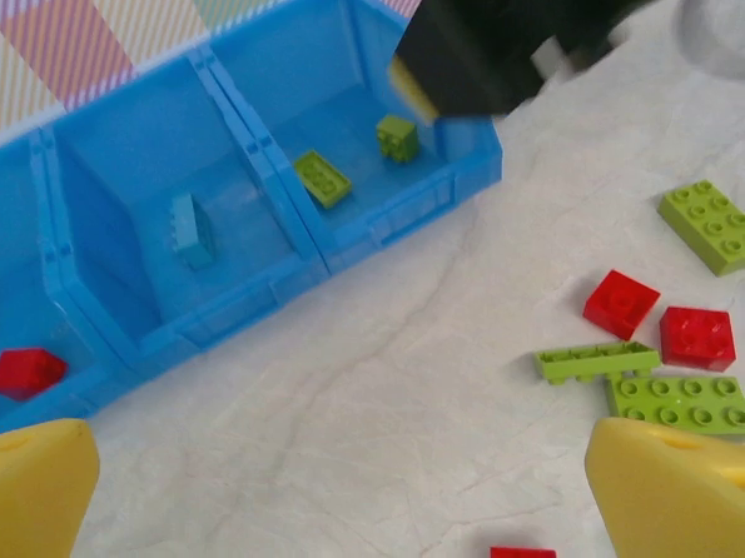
| gripper approach distance the lime green lego at pixel (699, 213) | 242 mm |
| the red lego at pixel (25, 373) along-axis offset from the fingertips | 229 mm |
| the small red square at pixel (696, 335) sideways distance from gripper | 212 mm right |
| distance from fingertips to the blue lego at pixel (192, 233) | 348 mm |
